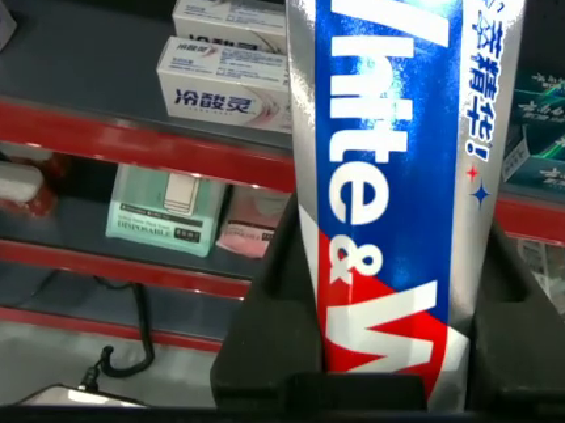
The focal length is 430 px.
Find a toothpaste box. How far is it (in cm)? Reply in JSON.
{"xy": [222, 81], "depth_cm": 35.3}
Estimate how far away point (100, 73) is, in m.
0.403
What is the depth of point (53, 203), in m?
0.748
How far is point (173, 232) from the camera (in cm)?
73.9
